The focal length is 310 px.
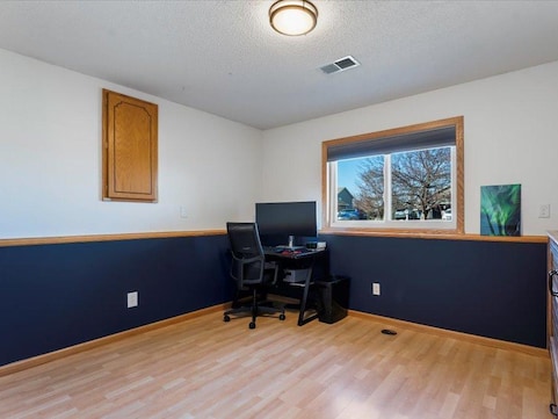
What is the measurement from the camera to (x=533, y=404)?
1694mm

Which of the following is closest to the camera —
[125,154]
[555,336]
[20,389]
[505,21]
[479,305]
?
[555,336]

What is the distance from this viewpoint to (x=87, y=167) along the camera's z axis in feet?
9.32

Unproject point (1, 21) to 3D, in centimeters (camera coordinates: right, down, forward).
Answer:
(-171, -117, 211)

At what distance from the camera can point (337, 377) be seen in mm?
2121

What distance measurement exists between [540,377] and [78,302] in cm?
352

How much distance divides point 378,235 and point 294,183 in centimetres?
136

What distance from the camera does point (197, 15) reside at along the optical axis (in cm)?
193

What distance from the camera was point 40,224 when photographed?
8.54ft

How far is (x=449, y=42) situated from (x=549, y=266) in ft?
5.41

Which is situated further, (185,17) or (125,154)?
(125,154)

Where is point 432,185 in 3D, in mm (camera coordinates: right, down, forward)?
(1576, -249, 3049)

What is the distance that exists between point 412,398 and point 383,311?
4.48 feet

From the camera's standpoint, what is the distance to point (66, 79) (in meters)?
2.74

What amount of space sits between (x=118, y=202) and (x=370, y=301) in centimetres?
269

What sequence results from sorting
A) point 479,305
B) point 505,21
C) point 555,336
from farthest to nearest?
point 479,305 → point 505,21 → point 555,336

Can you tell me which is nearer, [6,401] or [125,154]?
[6,401]

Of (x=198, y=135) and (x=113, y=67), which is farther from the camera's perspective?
(x=198, y=135)

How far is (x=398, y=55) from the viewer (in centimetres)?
226

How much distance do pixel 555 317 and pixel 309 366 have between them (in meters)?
1.58

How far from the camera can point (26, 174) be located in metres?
2.55

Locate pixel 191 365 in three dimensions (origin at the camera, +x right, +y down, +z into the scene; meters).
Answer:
(-0.64, 1.17, 2.41)

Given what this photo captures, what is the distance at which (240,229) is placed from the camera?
3.24 m
